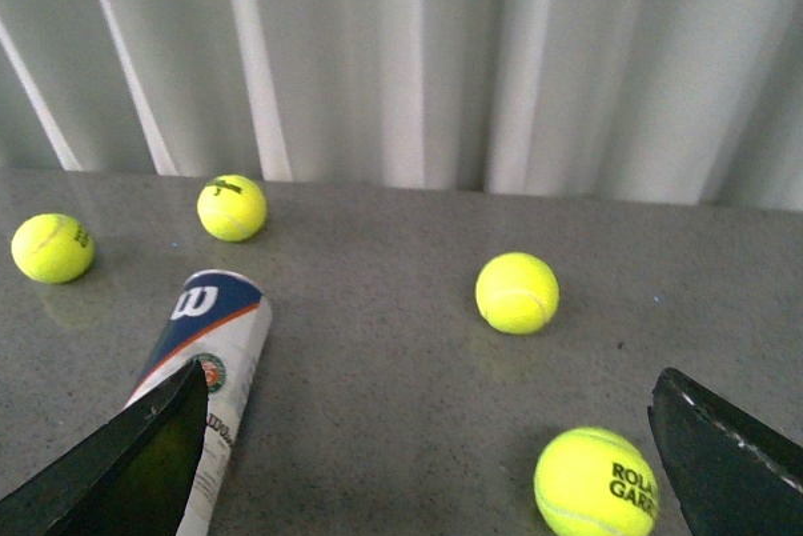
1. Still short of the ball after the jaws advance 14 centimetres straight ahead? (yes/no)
no
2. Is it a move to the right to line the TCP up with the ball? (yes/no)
yes
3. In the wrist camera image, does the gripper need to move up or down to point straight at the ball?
down
